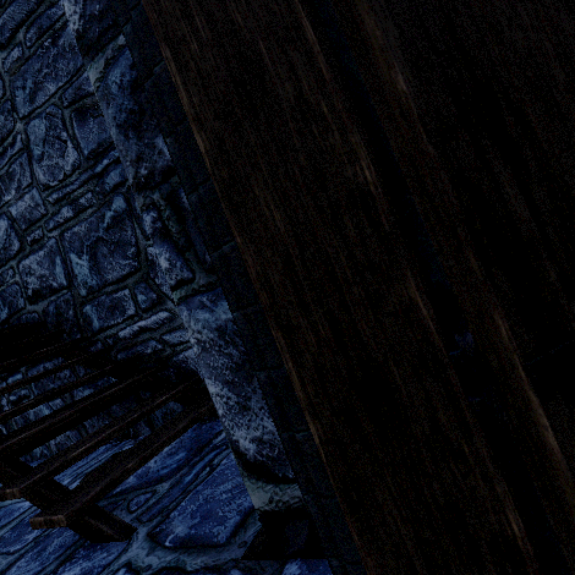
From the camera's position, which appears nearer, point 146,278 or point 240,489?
point 240,489

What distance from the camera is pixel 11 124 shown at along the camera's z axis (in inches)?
172

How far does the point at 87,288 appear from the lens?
4298 millimetres

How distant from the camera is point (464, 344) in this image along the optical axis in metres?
0.91

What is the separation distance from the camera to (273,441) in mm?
1635

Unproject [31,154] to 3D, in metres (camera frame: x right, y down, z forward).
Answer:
(-2.95, -1.53, 4.32)

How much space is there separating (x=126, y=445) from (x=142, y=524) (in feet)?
6.87

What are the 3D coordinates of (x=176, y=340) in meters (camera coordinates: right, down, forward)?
(-1.10, 0.52, 3.89)

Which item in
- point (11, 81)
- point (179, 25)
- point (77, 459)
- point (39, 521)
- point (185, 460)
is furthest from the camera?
point (11, 81)

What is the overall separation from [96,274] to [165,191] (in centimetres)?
302

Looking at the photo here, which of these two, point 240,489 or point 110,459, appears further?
point 110,459

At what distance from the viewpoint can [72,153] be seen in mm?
4041

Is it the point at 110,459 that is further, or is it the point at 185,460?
the point at 110,459

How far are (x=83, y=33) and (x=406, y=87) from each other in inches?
68.5

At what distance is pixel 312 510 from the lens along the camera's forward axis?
1140mm

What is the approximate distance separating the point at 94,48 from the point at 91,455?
4194 millimetres

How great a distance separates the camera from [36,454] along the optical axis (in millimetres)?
5260

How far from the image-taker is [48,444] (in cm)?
511

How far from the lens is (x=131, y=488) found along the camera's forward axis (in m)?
2.94

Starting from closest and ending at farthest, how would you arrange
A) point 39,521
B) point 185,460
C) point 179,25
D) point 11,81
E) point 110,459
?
point 179,25 → point 39,521 → point 185,460 → point 110,459 → point 11,81

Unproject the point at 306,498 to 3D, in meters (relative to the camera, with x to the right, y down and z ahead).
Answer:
(0.05, 0.59, 1.14)

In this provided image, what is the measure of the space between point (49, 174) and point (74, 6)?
10.1 ft

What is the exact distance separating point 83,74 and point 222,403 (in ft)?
12.5
